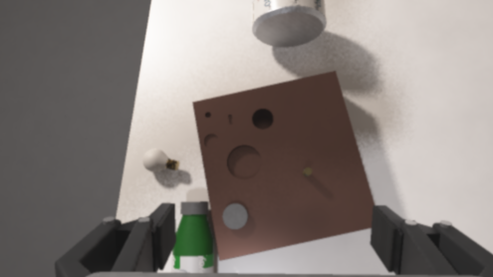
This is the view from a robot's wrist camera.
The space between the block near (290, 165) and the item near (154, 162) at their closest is 3.3 centimetres.
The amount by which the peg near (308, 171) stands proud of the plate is 2.1 centimetres.
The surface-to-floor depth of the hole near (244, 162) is 0.8 centimetres.
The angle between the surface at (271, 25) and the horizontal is 90°.
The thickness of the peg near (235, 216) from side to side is 2.4 centimetres.
